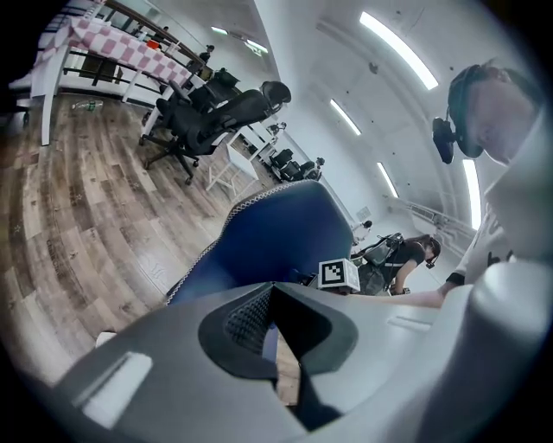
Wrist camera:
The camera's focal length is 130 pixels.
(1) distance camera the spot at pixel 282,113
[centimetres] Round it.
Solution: Approximately 411 centimetres.
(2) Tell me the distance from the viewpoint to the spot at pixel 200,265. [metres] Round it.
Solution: Approximately 0.35 metres.
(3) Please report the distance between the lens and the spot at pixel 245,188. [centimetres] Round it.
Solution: Approximately 145 centimetres.
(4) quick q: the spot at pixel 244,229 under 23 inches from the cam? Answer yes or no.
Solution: Yes.
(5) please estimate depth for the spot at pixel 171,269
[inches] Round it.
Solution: Approximately 23 inches.
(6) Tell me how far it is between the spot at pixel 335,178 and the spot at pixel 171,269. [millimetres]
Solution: Approximately 5226 millimetres.
